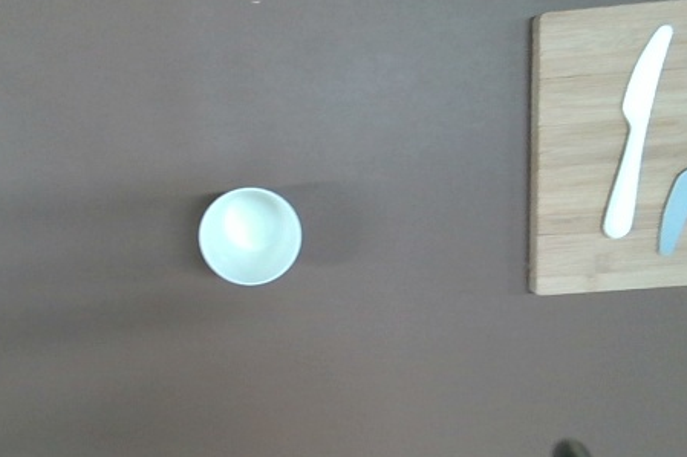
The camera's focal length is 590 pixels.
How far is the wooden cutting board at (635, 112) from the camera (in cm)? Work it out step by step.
True size ≈ 23.8 cm
Edges: (635, 5), (635, 288)
Size in the image = 288 - 5 = 283 px
Distance from the camera = focal length * true size / size in the image = 590 * 23.8 / 283 = 49.6 cm
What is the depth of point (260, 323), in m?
0.55
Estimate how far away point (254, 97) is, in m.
0.51
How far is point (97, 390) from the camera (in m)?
0.57
